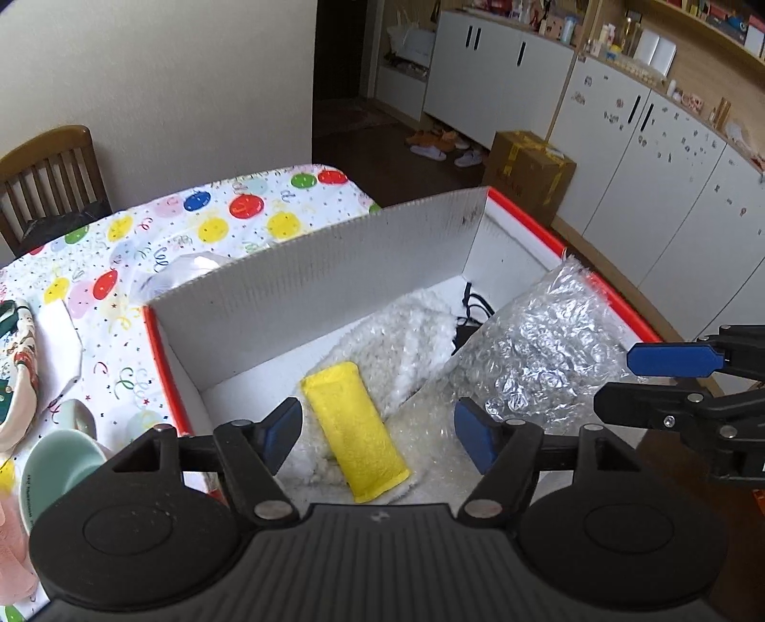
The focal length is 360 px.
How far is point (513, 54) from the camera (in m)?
1.417
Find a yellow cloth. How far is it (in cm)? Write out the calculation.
Pixel: (370, 460)
Edges: (329, 443), (380, 418)
Span in pixels = sqrt((380 - 329)**2 + (443 - 418)**2) = 57 px
Actual span ~ 3.6 cm
Depth = focal length * actual span / span in pixels = 360 * 3.6 / 57 = 22.7 cm
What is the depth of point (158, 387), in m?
0.247
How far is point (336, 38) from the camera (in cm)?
211.9
